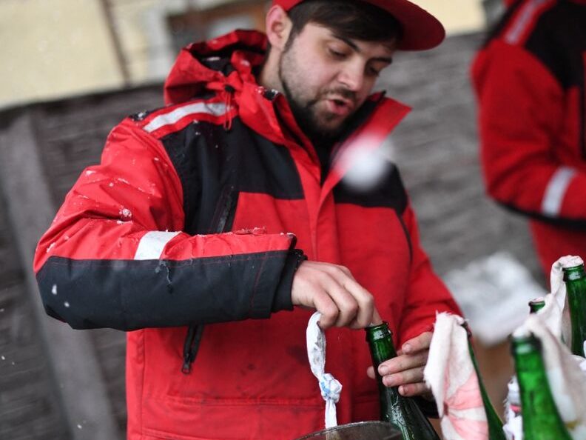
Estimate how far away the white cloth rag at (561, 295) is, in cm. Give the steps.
Endpoints: (576, 255), (562, 341)
Actual span ≈ 16.4 cm
Apparent span = sqrt((576 - 562)^2 + (341 - 255)^2) = 87 px
Focal length ≈ 840 px
Distance = focal length * actual span / apparent span = 840 * 16.4 / 87 = 158.3 cm
